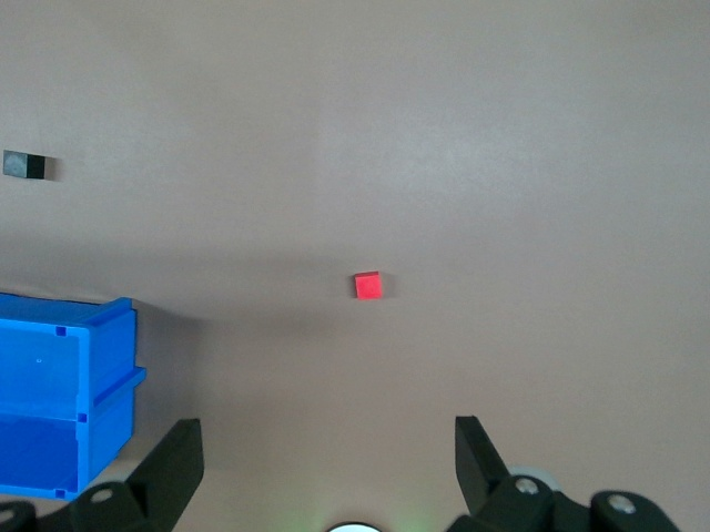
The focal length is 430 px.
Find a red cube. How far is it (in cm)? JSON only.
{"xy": [366, 284], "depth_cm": 63.8}
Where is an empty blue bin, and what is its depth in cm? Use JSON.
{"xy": [105, 378], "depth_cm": 60.1}
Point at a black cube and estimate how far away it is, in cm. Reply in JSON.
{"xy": [24, 165], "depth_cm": 63.0}
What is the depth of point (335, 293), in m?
0.675
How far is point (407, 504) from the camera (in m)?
0.728
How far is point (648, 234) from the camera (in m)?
0.642
